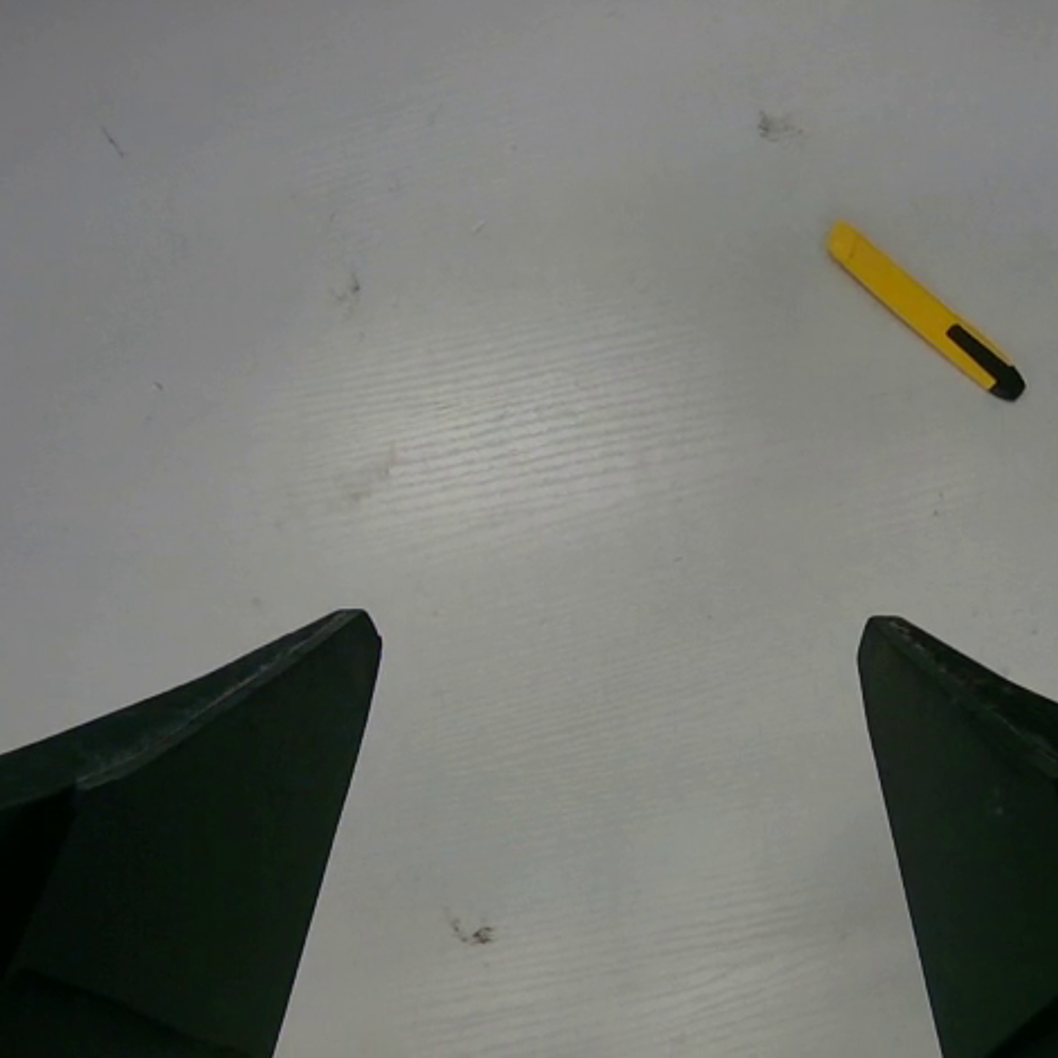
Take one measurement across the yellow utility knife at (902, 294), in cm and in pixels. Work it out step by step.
True span ≈ 10.1 cm
Opposite edges: (830, 234), (1021, 394)
Apparent span = √((1021 − 830)² + (394 − 234)²) = 249 px
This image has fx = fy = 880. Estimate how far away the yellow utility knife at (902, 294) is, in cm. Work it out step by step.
Depth = focal length × true span / apparent span = 880 × 10.1 / 249 = 35.7 cm
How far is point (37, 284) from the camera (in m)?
0.38
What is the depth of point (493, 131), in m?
0.38
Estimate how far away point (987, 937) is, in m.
0.10
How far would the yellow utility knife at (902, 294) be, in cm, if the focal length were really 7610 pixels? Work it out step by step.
Depth = focal length × true span / apparent span = 7610 × 10.1 / 249 = 308.7 cm
